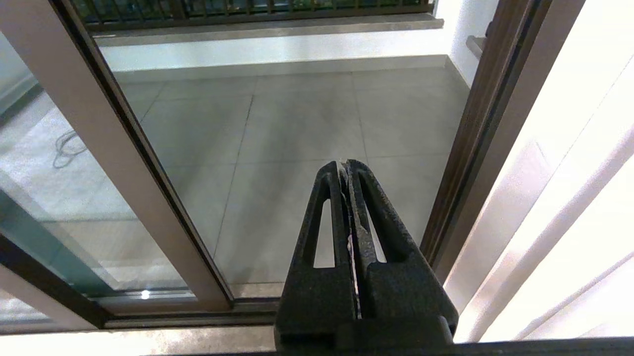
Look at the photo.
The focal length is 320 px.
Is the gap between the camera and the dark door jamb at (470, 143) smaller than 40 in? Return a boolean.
True
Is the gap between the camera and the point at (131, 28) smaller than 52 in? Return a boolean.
False
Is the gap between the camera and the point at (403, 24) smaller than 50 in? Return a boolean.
False
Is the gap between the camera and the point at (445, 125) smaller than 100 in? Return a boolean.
True
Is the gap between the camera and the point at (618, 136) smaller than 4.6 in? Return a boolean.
False
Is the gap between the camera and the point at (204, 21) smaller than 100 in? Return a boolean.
True
